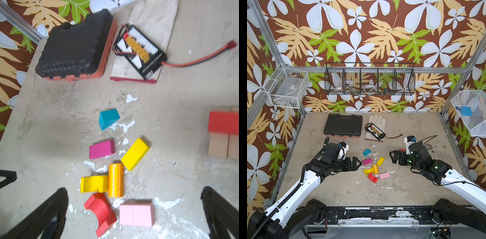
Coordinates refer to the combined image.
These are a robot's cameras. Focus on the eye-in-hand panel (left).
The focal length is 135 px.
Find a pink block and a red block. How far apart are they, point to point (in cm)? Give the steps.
Pink block: at (136, 215), depth ≈ 23.4 cm
Red block: at (233, 124), depth ≈ 19.8 cm
Offset in the image plane ≈ 20.5 cm
Depth offset = 23.4 − 19.8 = 3.6 cm
Distance = √(offset in the image plane² + depth offset²) = √(20.5² + 3.6²) = 20.8 cm
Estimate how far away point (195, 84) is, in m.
0.271
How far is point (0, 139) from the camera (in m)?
0.579
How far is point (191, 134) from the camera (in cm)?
24.7
